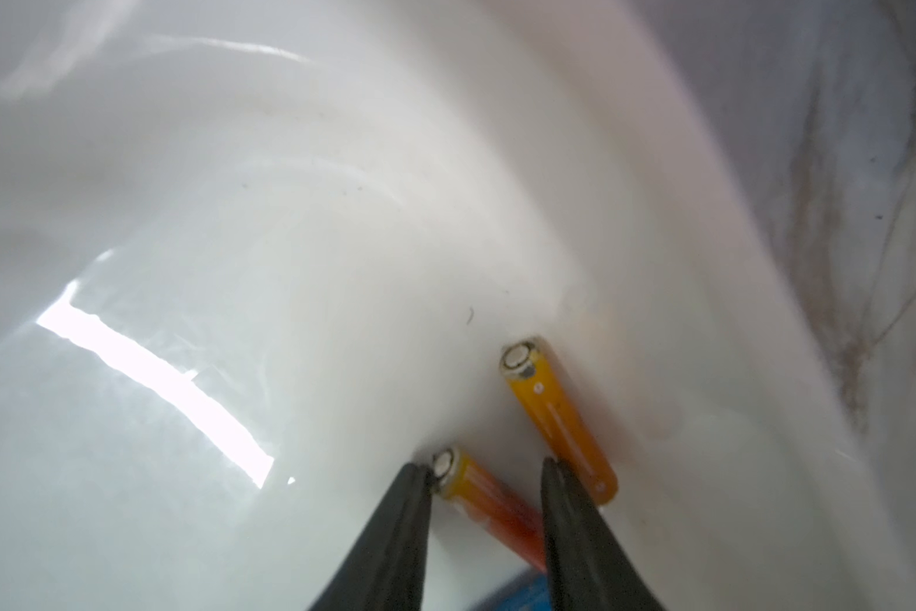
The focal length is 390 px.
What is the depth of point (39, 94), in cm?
6.6
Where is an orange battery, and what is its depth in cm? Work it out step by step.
Position in the image: (524, 364)
Edge pixels: (514, 344), (611, 499)
Size in pixels = √((611 - 514)² + (499 - 344)²) = 183 px
True size ≈ 4.3 cm
Depth = focal length × true size / size in pixels = 390 × 4.3 / 183 = 9.2 cm
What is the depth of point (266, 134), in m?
0.07
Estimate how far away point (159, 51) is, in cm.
6.8
